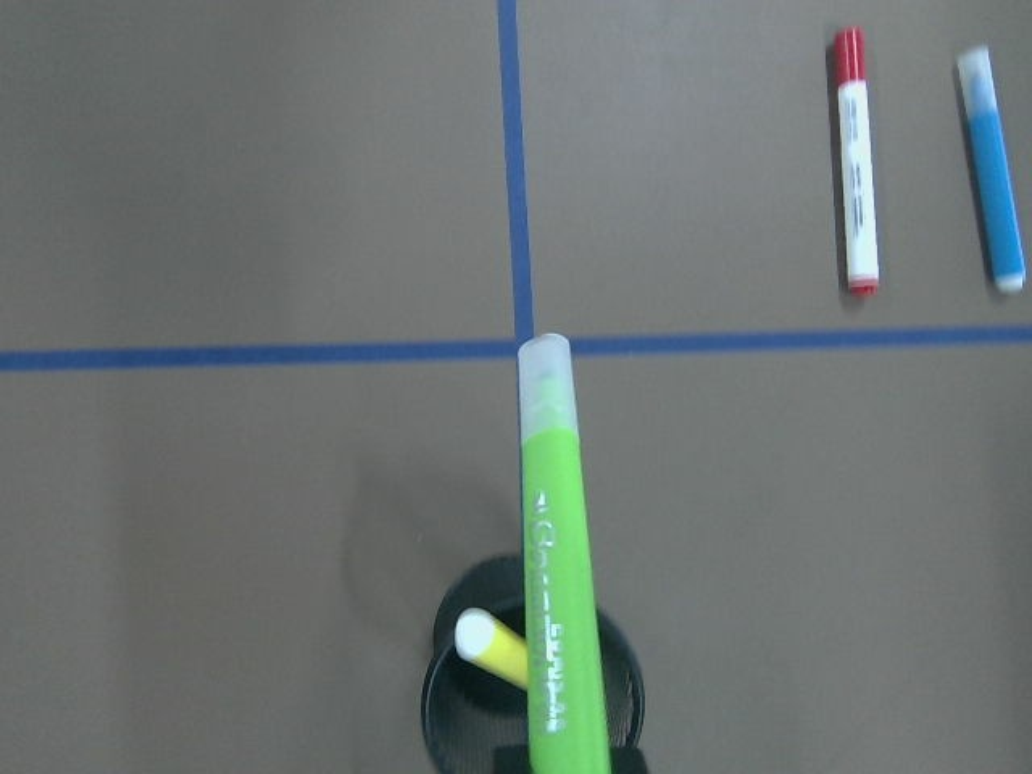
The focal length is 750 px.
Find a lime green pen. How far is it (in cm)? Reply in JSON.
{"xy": [565, 684], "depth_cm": 15.6}
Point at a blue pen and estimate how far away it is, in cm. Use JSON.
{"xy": [973, 63], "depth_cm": 42.4}
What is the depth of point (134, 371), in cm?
38.3
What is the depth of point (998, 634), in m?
0.42
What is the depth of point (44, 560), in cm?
37.5
